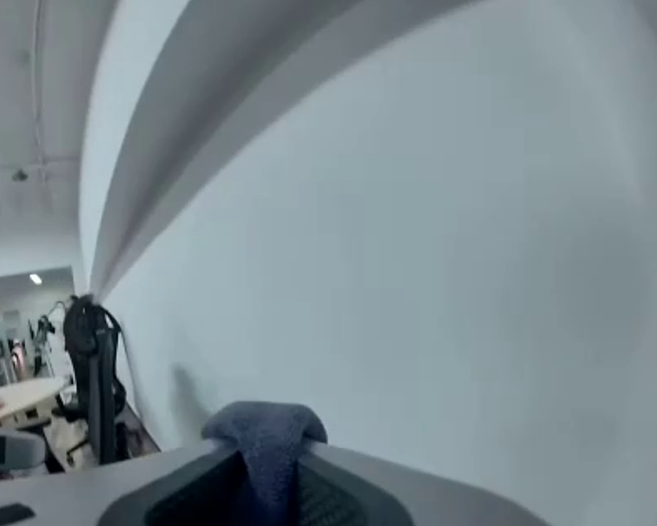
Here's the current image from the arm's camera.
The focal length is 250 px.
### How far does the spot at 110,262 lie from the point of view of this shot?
That's 131.8 centimeters.

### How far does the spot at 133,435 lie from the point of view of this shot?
That's 136.0 centimeters.

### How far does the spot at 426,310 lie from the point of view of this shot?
That's 29.1 centimeters.

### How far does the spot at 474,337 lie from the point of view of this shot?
That's 25.9 centimeters.

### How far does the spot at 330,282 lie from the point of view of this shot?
That's 36.8 centimeters.

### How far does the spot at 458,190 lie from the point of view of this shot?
That's 26.7 centimeters.

